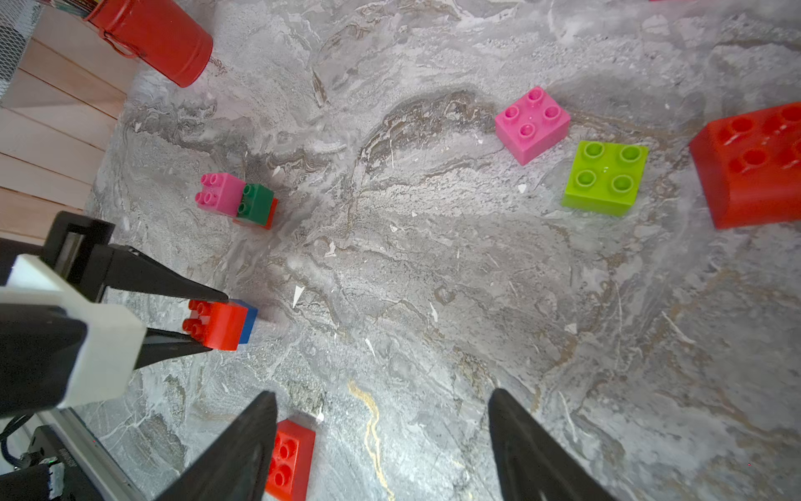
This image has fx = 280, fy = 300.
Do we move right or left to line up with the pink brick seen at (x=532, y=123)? right
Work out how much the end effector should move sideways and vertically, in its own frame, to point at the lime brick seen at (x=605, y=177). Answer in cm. right: 12.2 cm, then up: 5.1 cm
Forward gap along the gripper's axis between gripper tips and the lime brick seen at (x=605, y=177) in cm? around 9.4 cm
